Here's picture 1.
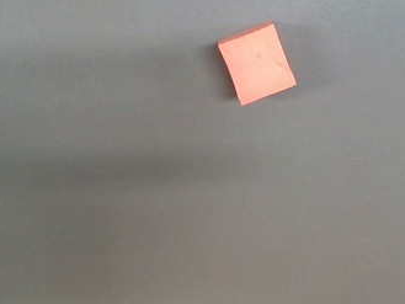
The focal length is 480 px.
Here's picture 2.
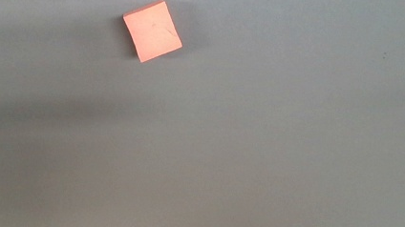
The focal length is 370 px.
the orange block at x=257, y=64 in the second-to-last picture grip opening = 0.059 m
